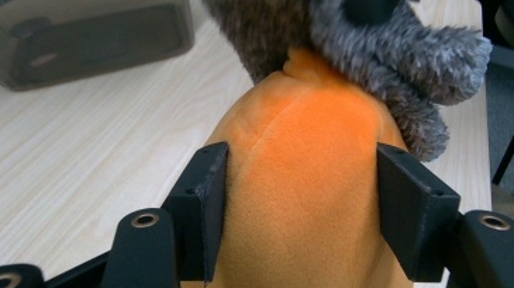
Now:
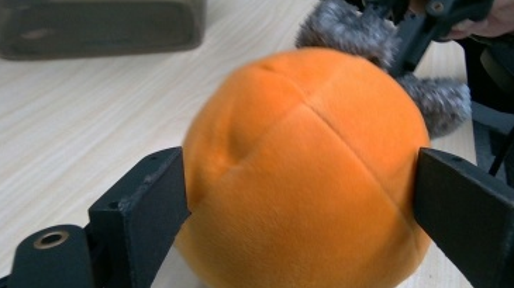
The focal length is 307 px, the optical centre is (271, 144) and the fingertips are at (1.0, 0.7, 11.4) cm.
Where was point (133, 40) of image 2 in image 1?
[126, 53]
